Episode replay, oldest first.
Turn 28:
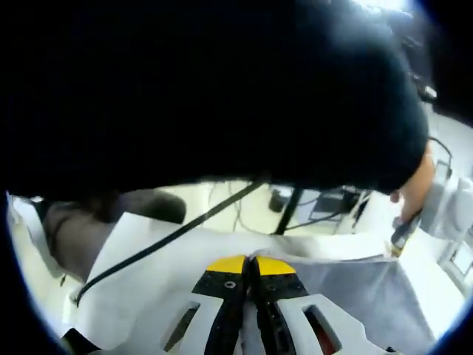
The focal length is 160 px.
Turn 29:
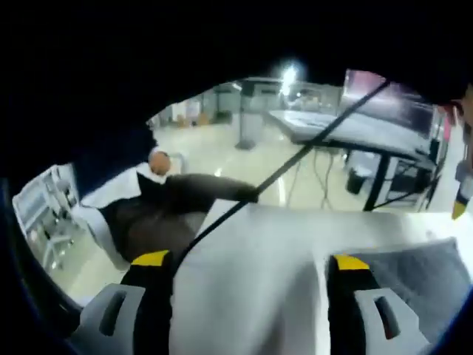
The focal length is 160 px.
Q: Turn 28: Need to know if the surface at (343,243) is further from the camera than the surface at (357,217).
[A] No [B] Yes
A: A
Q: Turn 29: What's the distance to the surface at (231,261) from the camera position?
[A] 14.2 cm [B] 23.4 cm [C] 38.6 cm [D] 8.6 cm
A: A
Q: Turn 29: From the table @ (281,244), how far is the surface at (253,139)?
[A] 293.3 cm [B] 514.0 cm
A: A
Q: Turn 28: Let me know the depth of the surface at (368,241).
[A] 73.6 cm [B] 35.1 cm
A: B
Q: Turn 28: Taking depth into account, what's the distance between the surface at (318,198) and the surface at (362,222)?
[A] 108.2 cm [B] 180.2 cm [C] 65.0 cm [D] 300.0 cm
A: A
